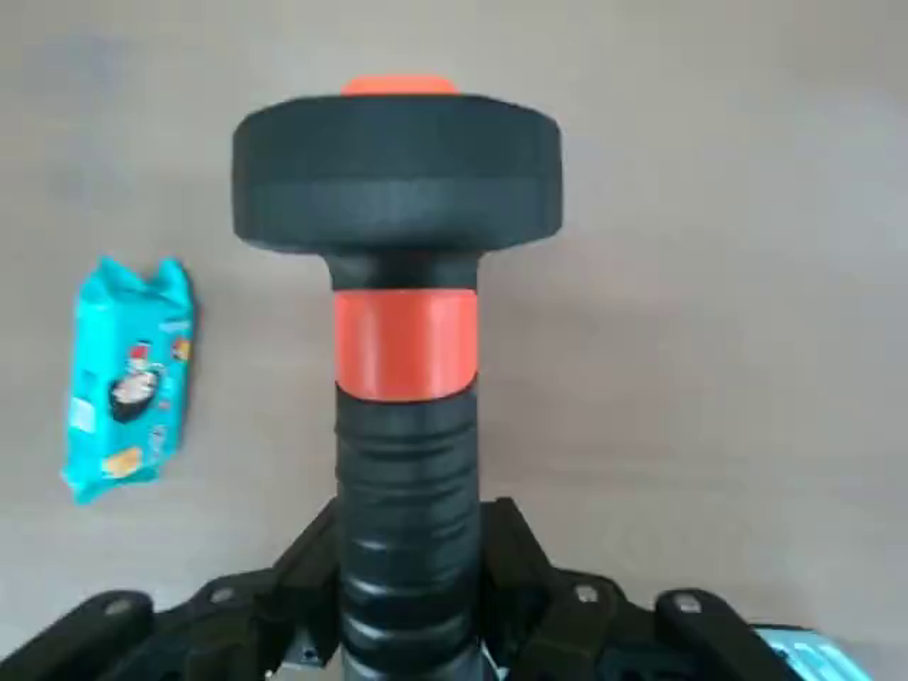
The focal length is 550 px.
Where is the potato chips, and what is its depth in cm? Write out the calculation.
Position in the image: (124, 375)
Edges: (121, 485), (139, 274)
Span in the image = sqrt((139 - 121)^2 + (485 - 274)^2) = 212 px
Real span ≈ 11.5 cm
Depth = focal length * real span / span in the image = 550 * 11.5 / 212 = 29.8 cm
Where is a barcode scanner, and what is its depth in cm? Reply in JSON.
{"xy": [402, 355], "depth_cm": 9.2}
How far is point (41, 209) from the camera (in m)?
0.298
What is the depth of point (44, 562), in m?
0.343
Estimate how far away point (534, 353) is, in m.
0.333
